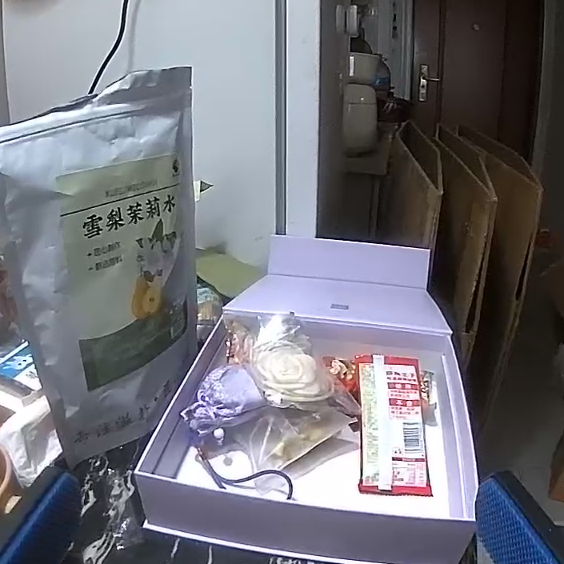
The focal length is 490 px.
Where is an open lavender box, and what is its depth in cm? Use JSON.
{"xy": [324, 530], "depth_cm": 28.7}
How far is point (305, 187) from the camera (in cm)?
62.9
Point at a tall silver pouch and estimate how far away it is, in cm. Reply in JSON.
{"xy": [107, 262], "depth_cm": 33.2}
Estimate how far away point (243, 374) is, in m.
0.382
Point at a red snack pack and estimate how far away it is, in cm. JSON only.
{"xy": [391, 430], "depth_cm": 38.1}
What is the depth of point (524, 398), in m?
1.562
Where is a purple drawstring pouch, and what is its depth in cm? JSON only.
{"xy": [223, 402], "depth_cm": 36.9}
